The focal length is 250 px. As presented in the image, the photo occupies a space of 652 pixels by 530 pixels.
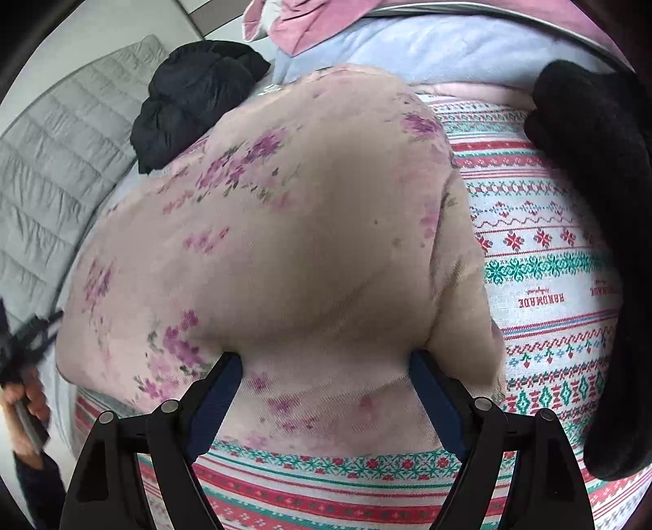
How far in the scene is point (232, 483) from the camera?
4.42 inches

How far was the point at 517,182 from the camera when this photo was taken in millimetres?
134

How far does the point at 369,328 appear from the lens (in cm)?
10.3

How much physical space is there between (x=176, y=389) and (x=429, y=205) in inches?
6.57

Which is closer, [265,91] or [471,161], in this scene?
[471,161]

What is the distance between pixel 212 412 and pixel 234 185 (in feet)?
0.421

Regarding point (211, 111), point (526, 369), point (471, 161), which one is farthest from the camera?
point (211, 111)

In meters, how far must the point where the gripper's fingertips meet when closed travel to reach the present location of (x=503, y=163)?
0.192

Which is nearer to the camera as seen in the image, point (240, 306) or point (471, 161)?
point (240, 306)

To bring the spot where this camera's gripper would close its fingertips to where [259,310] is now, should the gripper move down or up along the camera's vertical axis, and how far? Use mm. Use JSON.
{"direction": "up", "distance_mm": 25}

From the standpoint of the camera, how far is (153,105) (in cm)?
36.8

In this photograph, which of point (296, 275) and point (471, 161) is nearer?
point (296, 275)

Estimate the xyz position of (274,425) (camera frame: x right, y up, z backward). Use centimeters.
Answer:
(-2.6, -7.0, -10.9)

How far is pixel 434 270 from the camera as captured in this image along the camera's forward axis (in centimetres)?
10.0

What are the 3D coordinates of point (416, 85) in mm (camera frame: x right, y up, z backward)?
(106, 236, -214)

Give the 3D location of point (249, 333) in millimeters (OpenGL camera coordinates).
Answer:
(-37, -23, -112)

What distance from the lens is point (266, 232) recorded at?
12.1cm

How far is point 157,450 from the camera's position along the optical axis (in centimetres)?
4.4

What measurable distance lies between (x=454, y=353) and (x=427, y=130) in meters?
0.116

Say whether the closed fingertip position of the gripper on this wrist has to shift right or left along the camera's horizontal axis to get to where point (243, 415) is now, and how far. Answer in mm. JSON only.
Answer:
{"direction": "left", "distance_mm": 44}

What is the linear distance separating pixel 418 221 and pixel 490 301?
6.1cm

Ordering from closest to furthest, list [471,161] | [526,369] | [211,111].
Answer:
[526,369] < [471,161] < [211,111]

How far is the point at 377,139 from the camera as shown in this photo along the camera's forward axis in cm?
11.5

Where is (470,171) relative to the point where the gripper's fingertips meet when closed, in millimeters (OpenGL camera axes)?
(106, 122, -24)

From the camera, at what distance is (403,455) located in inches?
3.80

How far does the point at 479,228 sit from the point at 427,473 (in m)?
0.141

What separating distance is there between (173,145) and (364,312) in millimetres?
570
